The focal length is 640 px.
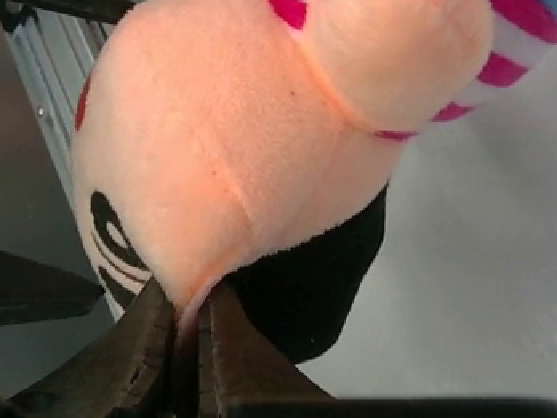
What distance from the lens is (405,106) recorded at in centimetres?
11.9

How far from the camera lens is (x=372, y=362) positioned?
1.075 ft

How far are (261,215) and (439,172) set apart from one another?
19.4 centimetres

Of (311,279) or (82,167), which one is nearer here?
(82,167)

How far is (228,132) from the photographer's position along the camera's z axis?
0.12 meters

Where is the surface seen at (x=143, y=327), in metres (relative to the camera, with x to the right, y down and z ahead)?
(-0.022, 0.019, 0.102)

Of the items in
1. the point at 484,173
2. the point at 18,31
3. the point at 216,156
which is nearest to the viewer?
the point at 216,156

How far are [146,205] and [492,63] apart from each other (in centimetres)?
7.2

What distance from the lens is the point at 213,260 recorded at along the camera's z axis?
0.12 meters

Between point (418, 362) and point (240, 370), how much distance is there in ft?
0.80

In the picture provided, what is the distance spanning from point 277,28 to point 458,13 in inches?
1.38

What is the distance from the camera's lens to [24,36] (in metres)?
0.52

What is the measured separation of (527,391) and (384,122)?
20.1cm

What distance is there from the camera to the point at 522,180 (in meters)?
0.28

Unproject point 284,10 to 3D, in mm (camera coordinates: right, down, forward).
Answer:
(1, -39, 125)

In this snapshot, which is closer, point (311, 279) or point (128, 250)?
point (128, 250)

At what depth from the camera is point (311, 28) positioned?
0.12 metres

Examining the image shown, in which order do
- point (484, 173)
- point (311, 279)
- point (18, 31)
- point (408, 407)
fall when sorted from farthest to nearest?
point (18, 31), point (484, 173), point (311, 279), point (408, 407)

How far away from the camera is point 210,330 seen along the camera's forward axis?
0.10m

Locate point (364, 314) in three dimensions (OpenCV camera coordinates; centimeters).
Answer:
(4.3, 5.4, 32.9)

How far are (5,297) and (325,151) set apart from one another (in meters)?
0.10

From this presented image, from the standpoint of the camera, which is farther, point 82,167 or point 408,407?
point 82,167

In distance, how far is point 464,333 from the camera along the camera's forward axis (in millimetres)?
296
